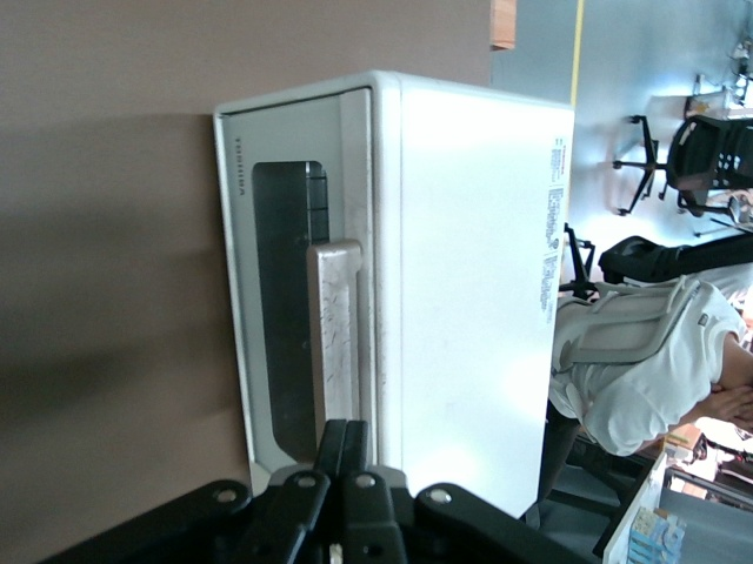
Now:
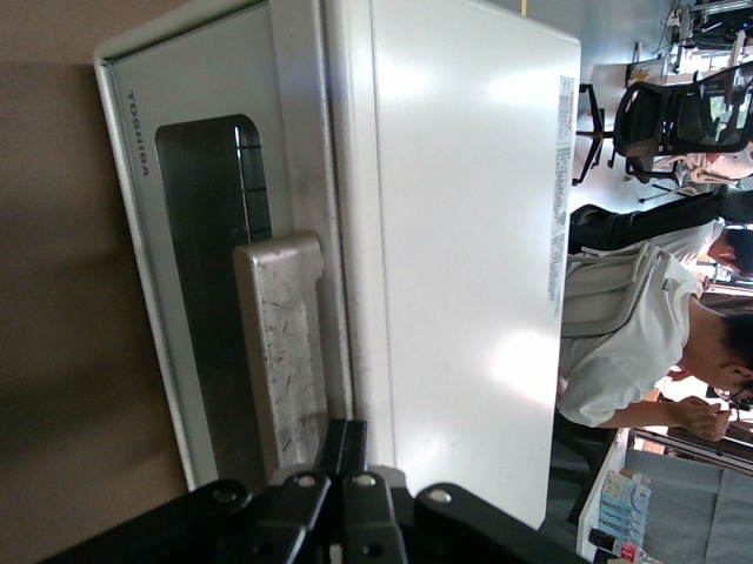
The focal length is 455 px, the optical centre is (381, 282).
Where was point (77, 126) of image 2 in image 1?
[193, 157]
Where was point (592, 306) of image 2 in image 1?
[624, 334]
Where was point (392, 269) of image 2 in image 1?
[407, 268]
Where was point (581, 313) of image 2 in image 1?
[612, 340]
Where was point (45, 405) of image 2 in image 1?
[153, 359]
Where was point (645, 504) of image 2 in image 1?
[677, 546]
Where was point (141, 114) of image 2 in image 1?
[244, 153]
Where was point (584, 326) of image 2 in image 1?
[614, 353]
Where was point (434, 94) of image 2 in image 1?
[443, 154]
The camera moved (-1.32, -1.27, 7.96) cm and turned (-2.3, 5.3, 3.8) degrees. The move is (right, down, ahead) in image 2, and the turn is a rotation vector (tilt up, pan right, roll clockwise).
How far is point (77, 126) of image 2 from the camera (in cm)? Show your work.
Same point in image 1: (193, 157)
Lens distortion: small
Without the rotation = (193, 157) rotated by (2.3, -5.3, -3.8) degrees = (130, 146)
Parallax in x = 130 - 77 = 53 px
Pixels from centre = 130 - 381 = -251 px
Depth = (focal length * move right - pixels from centre * move ahead) / parallax = (455 * (-1.32) - (-251) * 7.96) / 53 = (-600.6 - (-1997.96)) / 53 = 1397.36 / 53 = 26.4 cm
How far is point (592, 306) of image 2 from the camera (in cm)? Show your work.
Same point in image 1: (624, 334)
Lens distortion: small
Without the rotation = (624, 334) rotated by (2.3, -5.3, -3.8) degrees = (574, 300)
Parallax in x = 574 - 592 = -18 px
Pixels from centre = 574 - 381 = 193 px
Depth = (focal length * move right - pixels from centre * move ahead) / parallax = (455 * (-1.32) - 193 * 7.96) / (-18) = (-600.6 - 1536.28) / (-18) = -2136.88 / (-18) = 118.7 cm
